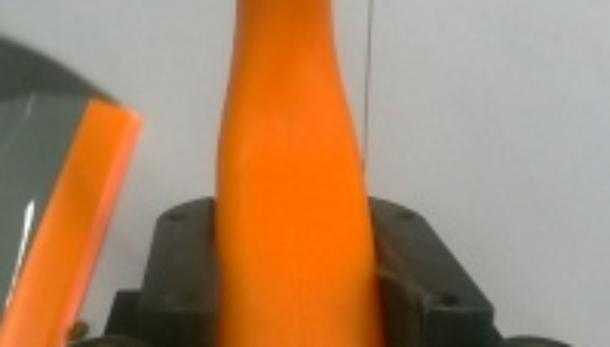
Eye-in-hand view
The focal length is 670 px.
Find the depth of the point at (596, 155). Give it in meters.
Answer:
0.222 meters
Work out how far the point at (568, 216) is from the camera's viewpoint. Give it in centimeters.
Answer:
20.8 centimeters
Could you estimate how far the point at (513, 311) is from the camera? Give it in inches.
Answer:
7.4 inches
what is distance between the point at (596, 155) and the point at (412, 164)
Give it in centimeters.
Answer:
5.9 centimeters
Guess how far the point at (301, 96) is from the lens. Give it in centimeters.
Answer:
11.1 centimeters
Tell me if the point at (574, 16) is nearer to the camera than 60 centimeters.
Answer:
Yes
